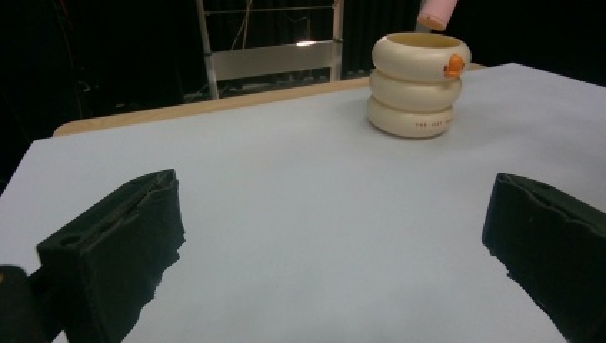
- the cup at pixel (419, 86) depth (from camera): 31.9 centimetres
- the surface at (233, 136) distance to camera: 36.2 centimetres
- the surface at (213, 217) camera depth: 24.7 centimetres
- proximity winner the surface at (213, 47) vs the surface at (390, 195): the surface at (390, 195)
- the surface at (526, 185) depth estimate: 7.7 centimetres
